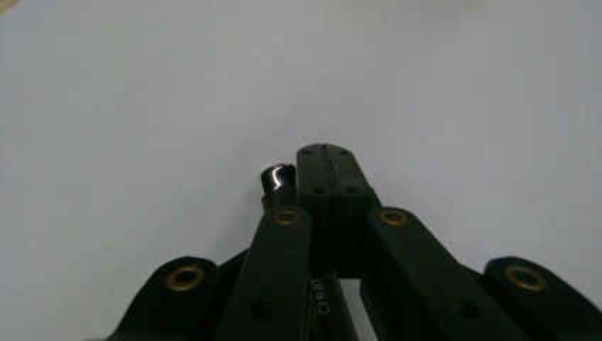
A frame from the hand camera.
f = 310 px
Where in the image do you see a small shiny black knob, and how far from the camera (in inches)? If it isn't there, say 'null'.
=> (x=276, y=176), 5 in
